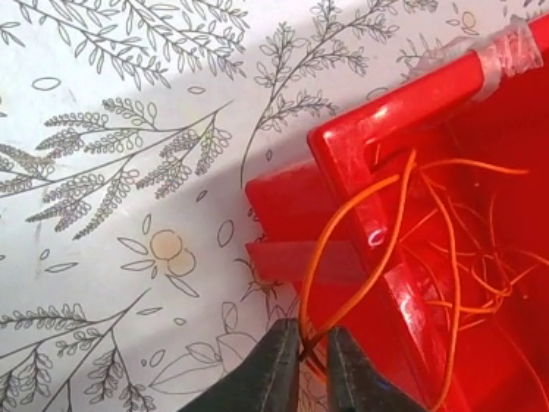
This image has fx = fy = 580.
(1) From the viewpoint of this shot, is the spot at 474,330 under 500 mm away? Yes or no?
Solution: yes
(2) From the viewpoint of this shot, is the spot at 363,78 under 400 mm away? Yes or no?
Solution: yes
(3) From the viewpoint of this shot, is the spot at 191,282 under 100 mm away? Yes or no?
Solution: no
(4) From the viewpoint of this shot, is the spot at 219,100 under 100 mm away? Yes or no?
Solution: no
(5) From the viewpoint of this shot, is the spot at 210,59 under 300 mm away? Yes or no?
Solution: yes
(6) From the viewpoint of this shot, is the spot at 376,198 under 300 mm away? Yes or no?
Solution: yes
